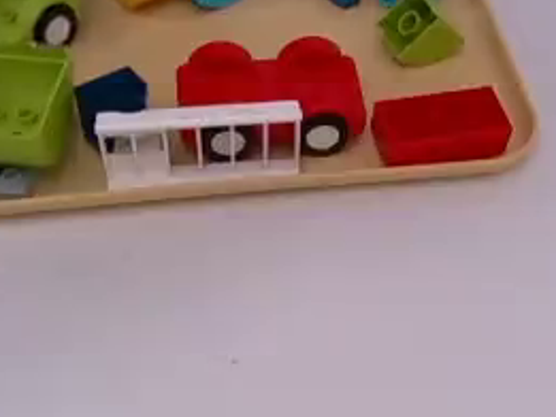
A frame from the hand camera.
[request] Now determine: the spot at pixel (133, 398) or the spot at pixel (90, 186), which is farther from the camera?
A. the spot at pixel (90, 186)
B. the spot at pixel (133, 398)
[reply] A.
[request] depth of the spot at pixel (156, 35)
A. 10 inches
B. 81 inches
C. 40 inches
D. 20 inches
[reply] D.
[request] What distance is the spot at pixel (499, 292) from the camera at?
A. 15 inches
B. 30 inches
[reply] A.
[request] Give me the range from the camera to the spot at pixel (156, 239).
A. 16 inches
B. 31 inches
[reply] A.
[request] What is the depth value of the spot at pixel (209, 220)?
A. 16 inches
B. 11 inches
[reply] A.
[request] Distance from the spot at pixel (499, 292) to the spot at pixel (401, 190)?
A. 3 inches
B. 2 inches
[reply] A.
[request] The spot at pixel (156, 35) to the spot at pixel (90, 186), how far?
A. 10 inches
B. 5 inches
[reply] B.
